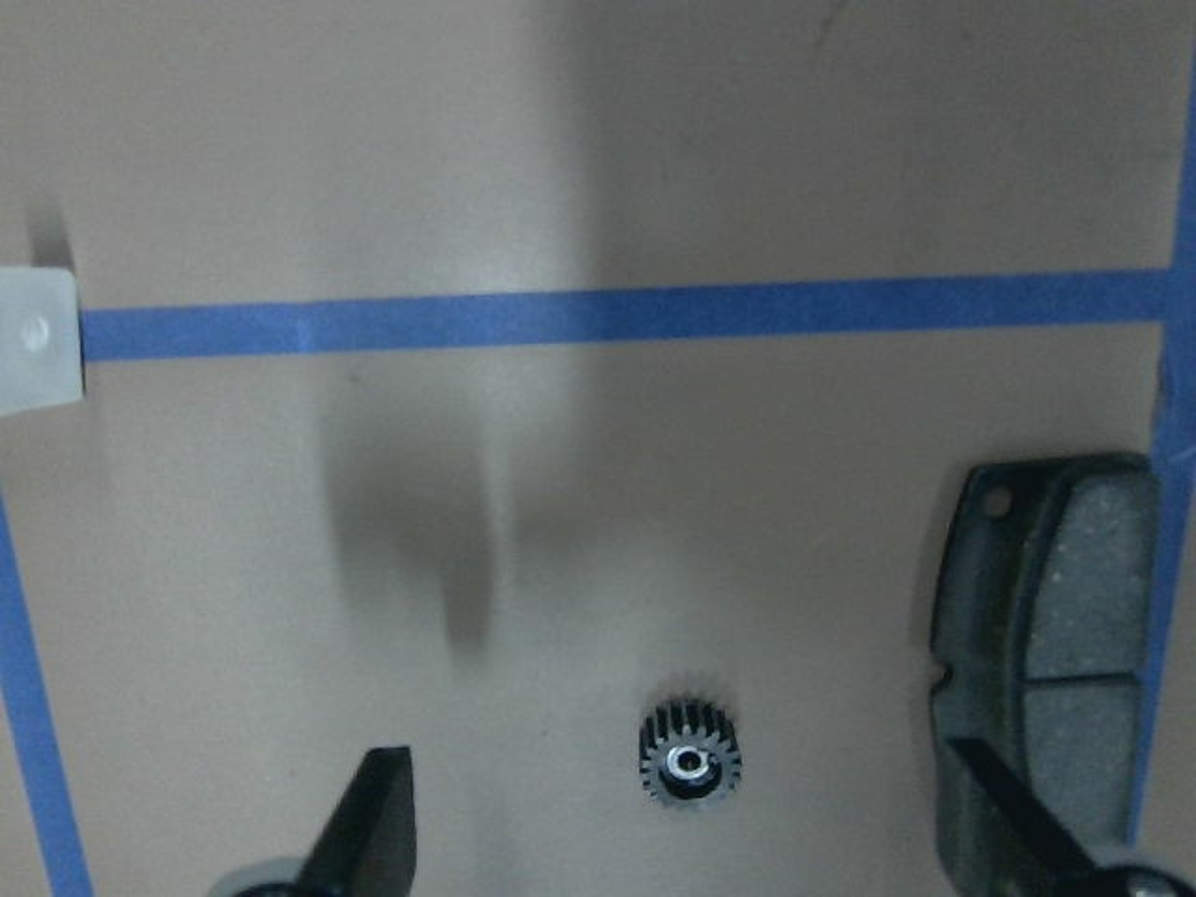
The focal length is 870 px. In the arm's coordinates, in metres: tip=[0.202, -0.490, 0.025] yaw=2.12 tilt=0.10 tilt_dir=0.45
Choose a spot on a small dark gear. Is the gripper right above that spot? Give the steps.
Small dark gear: pixel (692, 761)
Spot straight below the gripper: (662, 689)
Offset right in the picture ≈ 0.006 m
Offset up in the picture ≈ -0.015 m
Picture right, in the arm's axes = (cos(yaw), sin(yaw)) = (cos(2.12), sin(2.12)) = (-0.522, 0.853)
Picture up, in the arm's axes = (-sin(yaw), cos(yaw)) = (-0.853, -0.522)
Move = offset right × picture right + offset up × picture up = 0.006 × (-0.522, 0.853) + (-0.015) × (-0.853, -0.522) = (0.010, 0.013) m
Target = tip + move = (0.202, -0.490) + (0.010, 0.013) = (0.212, -0.477) m
Length of the move = √(0.010² + 0.013²) = 0.016 m
Lined up (within 0.02 m)? 0.016 < 0.02, so yes
